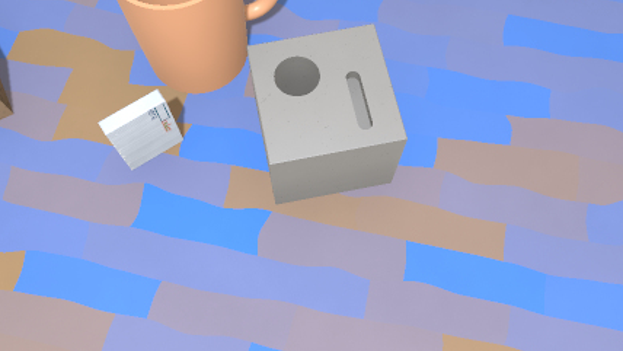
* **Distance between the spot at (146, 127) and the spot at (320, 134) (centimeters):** 10 cm
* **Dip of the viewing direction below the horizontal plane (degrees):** 67°
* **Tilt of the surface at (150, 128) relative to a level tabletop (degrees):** 90°
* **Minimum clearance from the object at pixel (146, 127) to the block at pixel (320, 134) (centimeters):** 5 cm
